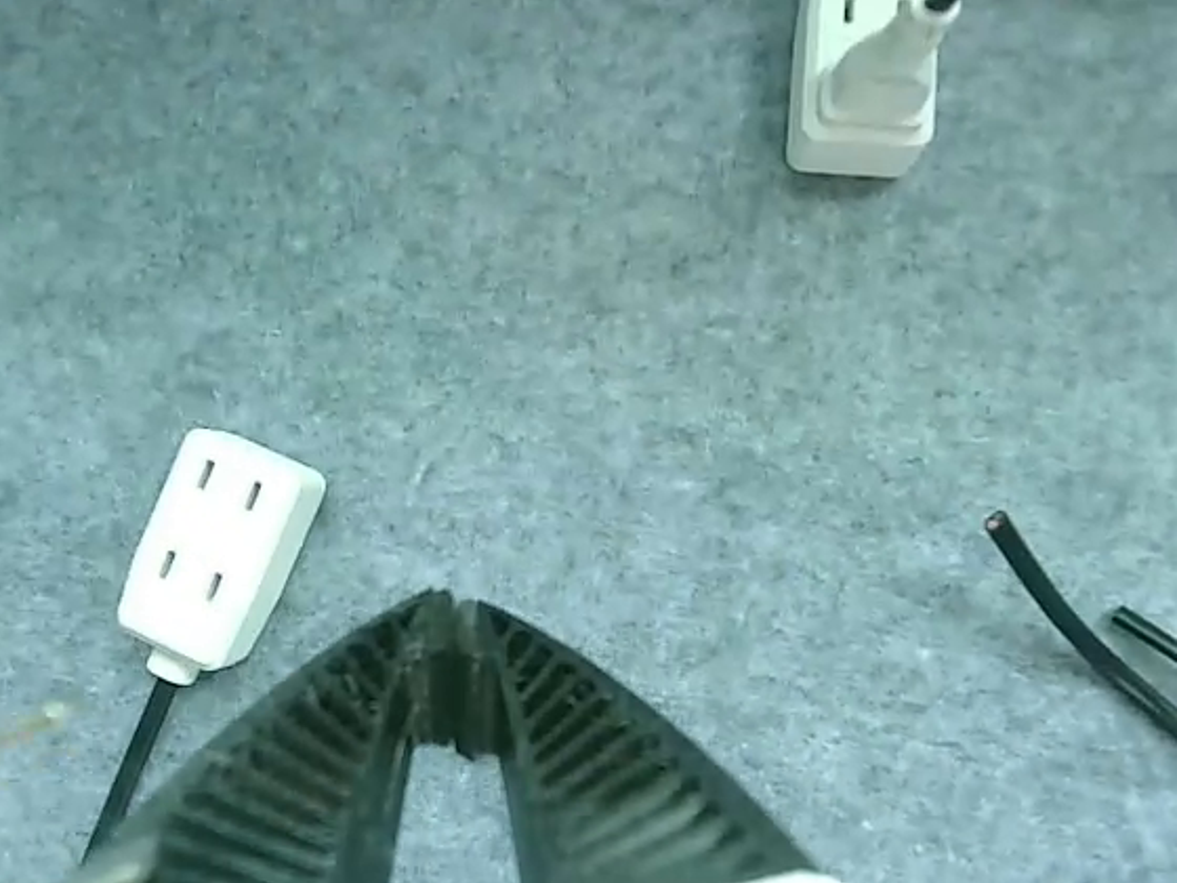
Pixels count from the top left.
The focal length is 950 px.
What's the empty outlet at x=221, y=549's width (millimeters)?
About 33 millimeters.
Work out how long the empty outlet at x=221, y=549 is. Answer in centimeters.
5.7 centimeters, roughly.
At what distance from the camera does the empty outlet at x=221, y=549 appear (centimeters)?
That's 20.8 centimeters.
